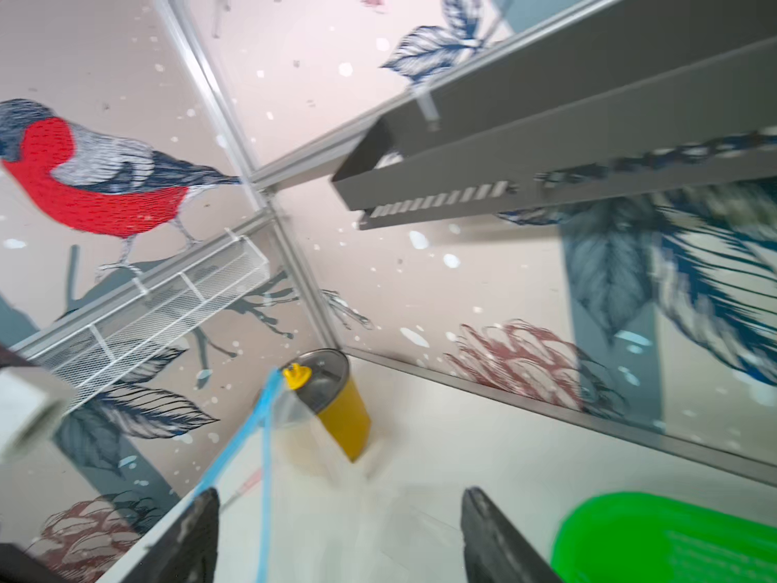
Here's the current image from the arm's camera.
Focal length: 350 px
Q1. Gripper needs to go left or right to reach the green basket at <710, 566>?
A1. Right

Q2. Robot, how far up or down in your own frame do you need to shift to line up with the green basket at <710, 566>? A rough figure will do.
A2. 19 cm down

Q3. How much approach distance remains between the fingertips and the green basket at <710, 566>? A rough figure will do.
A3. 9 cm

